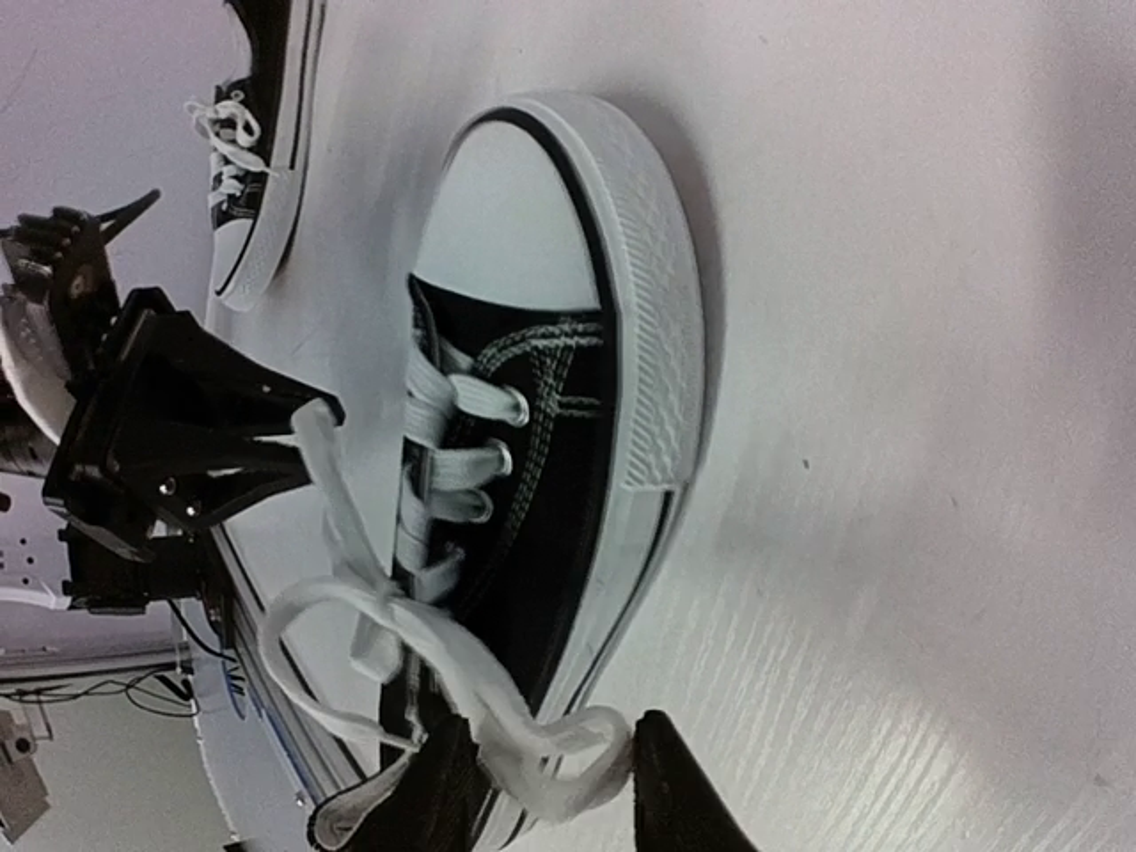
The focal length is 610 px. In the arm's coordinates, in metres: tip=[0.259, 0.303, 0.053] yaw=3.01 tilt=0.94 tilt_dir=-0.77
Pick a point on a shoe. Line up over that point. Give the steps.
Shoe: pixel (254, 123)
Going straight down, the gripper lands at: (741, 653)
Gap right in the picture ≈ -0.305 m
Gap up in the picture ≈ 0.262 m
Picture right, in the arm's axes = (cos(yaw), sin(yaw)) = (cos(3.01), sin(3.01)) = (-0.991, 0.131)
Picture up, in the arm's axes = (-sin(yaw), cos(yaw)) = (-0.131, -0.991)
Move = gap right * picture right + gap up * picture up = -0.305 * (-0.991, 0.131) + 0.262 * (-0.131, -0.991) = (0.268, -0.300) m
New position = tip + move = (0.259, 0.303) + (0.268, -0.300) = (0.527, 0.003) m
Length of the move = sqrt(0.268^2 + (-0.300)^2) = 0.402 m
Lined up to begin with (within 0.02 m)? 0.402 >= 0.02, so no
